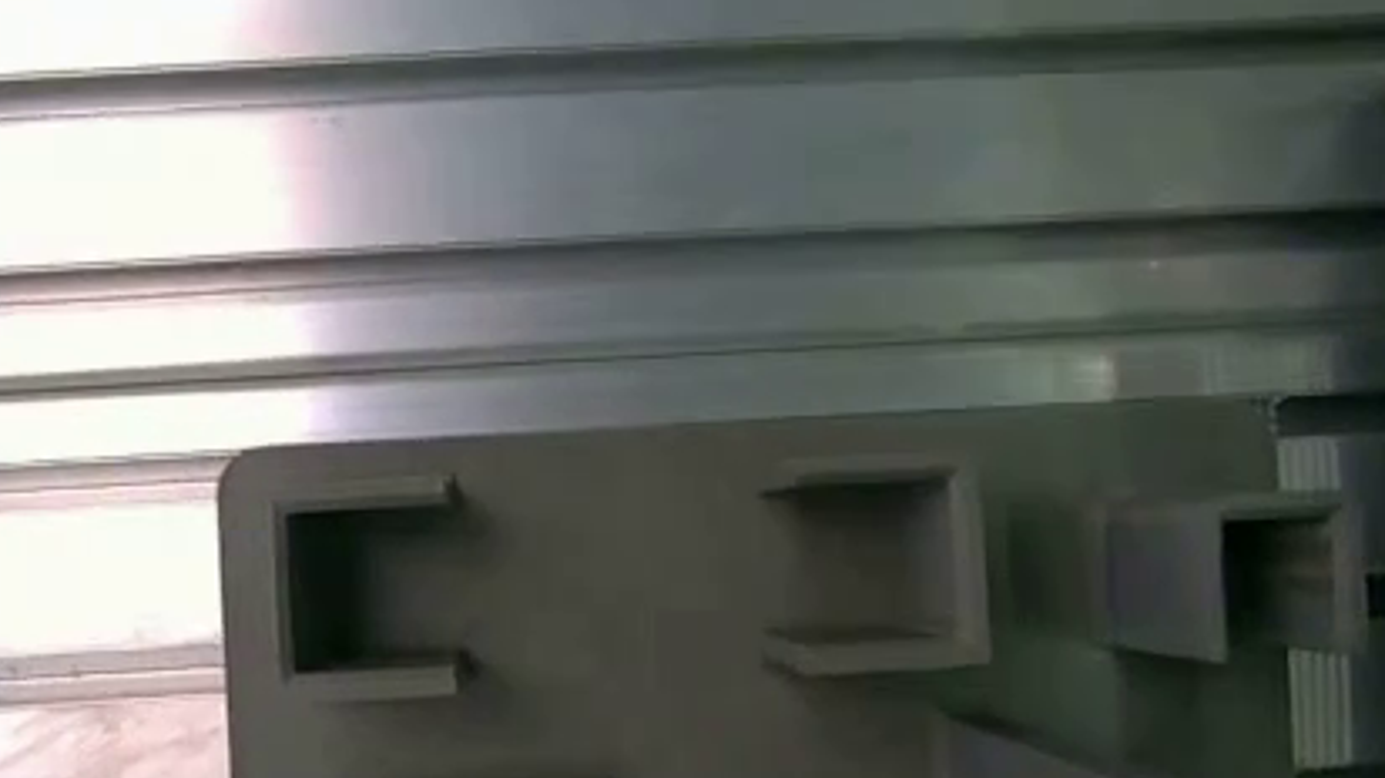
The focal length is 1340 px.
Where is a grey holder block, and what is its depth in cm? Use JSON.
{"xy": [1202, 578], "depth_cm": 23.3}
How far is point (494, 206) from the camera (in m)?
0.274
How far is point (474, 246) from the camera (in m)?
0.274
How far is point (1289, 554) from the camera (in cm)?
24.6
